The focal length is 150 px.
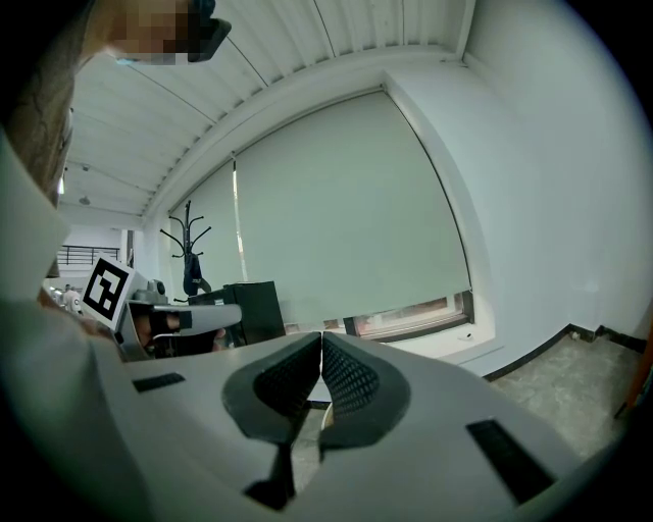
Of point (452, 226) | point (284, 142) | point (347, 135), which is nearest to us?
point (452, 226)

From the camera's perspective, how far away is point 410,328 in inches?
42.00

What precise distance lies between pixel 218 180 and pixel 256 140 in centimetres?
65.5

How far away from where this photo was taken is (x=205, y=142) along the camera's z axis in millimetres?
1225

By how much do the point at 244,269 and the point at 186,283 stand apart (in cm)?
56.2

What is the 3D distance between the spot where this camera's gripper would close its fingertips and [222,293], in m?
0.72

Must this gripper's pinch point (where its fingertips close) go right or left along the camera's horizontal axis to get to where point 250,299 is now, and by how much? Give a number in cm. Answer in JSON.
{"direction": "left", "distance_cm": 39.7}

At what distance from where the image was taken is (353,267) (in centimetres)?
104.8

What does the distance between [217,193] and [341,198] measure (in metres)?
1.46

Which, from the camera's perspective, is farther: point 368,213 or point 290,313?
point 290,313

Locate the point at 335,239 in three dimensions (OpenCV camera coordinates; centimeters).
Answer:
(6.3, -13.9, 108.7)

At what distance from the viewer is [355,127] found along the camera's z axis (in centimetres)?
105.0

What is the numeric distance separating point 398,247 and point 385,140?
0.85m

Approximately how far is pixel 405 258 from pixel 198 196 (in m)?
2.47

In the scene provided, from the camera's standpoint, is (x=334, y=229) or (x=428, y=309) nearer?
(x=334, y=229)

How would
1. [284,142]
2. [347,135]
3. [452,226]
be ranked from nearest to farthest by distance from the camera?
[452,226] < [347,135] < [284,142]

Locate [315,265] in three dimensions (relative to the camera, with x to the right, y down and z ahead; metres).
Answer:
(-0.077, 0.051, 1.125)

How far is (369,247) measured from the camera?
3.343 feet

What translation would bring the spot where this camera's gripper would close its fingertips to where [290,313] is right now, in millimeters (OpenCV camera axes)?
(-281, 387, 1075)

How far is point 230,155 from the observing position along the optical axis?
56.26 inches

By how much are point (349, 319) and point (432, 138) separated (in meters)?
1.44

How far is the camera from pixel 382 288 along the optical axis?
991mm

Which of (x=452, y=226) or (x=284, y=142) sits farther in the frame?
(x=284, y=142)

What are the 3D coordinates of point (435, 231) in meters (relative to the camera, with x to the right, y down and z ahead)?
(0.723, -0.178, 0.896)

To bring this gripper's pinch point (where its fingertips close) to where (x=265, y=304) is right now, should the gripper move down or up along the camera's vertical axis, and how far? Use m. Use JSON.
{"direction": "down", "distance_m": 0.221}

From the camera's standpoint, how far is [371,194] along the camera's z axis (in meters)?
1.02

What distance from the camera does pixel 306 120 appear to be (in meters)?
1.18
